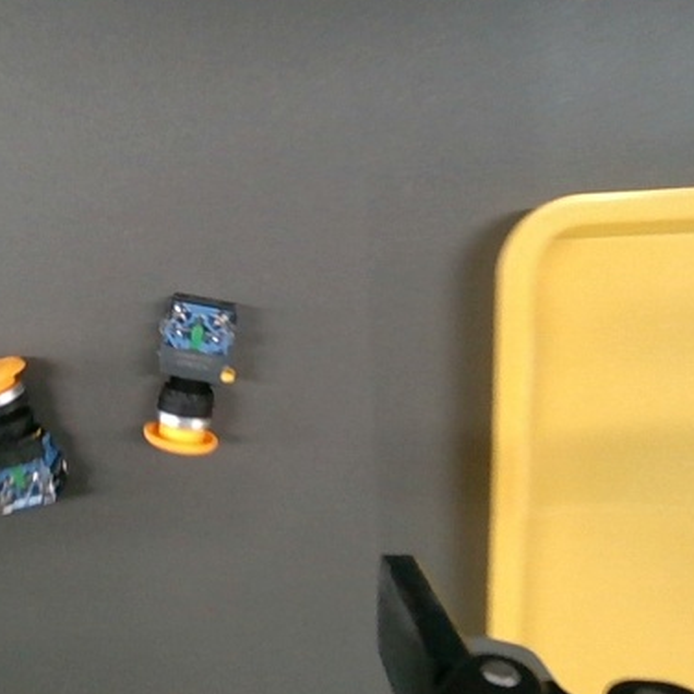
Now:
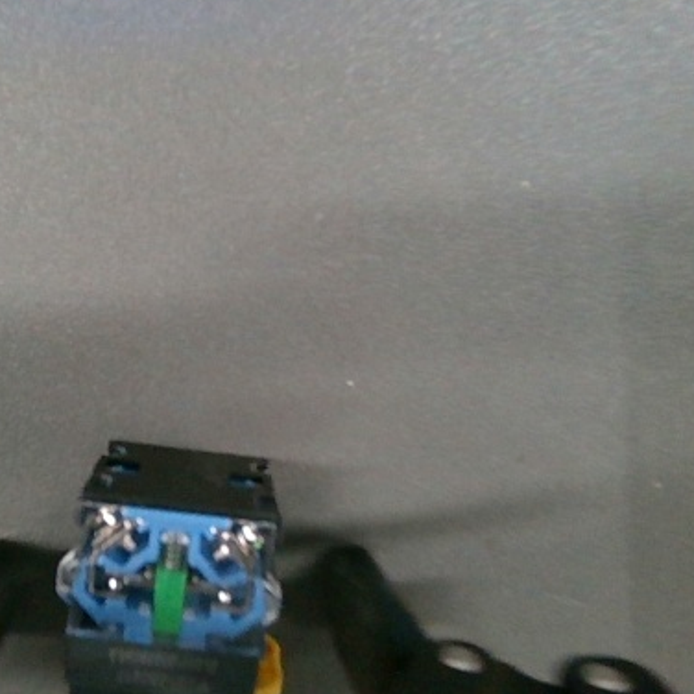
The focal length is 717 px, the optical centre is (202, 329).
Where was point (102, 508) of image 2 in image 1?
[175, 304]
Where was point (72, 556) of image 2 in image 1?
[157, 320]
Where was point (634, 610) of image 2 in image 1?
[366, 368]
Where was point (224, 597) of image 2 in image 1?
[214, 337]
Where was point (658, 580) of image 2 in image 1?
[375, 356]
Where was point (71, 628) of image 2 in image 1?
[163, 345]
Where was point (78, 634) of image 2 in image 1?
[165, 347]
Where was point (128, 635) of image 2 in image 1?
[181, 348]
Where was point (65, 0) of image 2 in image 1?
[167, 129]
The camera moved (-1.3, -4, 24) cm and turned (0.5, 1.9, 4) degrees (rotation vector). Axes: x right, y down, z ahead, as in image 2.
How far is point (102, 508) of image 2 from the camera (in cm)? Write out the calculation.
In image 1: (175, 304)
Lens distortion: small
Corrected for the turn = (175, 304) rotated by (-0.5, -1.9, -4) degrees = (150, 313)
Parallax in y = 313 - 508 = -195 px
Pixels from centre = 313 - 329 = -16 px
Depth = (focal length * move down - pixels from centre * move ahead) / parallax = (717 * (-4) - (-16) * 24) / (-195) = (-2868 - (-384)) / (-195) = -2484 / (-195) = 12.7 cm
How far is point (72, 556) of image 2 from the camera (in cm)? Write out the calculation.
In image 1: (157, 320)
Lens distortion: small
Corrected for the turn = (157, 320) rotated by (-0.5, -1.9, -4) degrees = (133, 330)
Parallax in y = 330 - 556 = -226 px
Pixels from centre = 330 - 329 = 1 px
Depth = (focal length * move down - pixels from centre * move ahead) / parallax = (717 * (-4) - 1 * 24) / (-226) = (-2868 - 24) / (-226) = -2892 / (-226) = 12.8 cm
